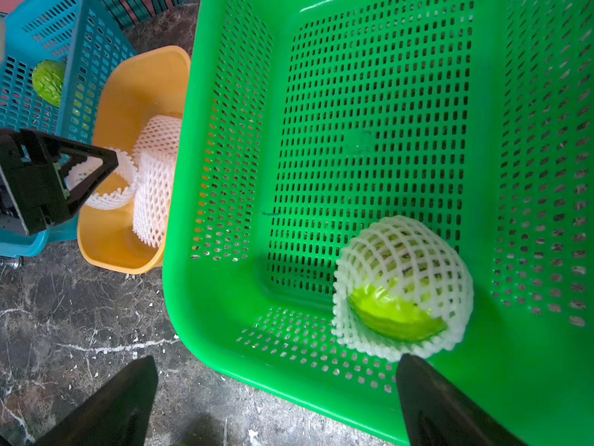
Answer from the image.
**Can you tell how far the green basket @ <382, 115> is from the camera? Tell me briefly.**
24.7 centimetres or so.

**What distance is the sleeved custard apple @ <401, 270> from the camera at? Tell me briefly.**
14.8 centimetres or so.

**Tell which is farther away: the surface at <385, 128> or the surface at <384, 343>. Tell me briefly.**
The surface at <385, 128>, I'd say.

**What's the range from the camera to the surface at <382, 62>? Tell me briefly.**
Approximately 25.5 centimetres.

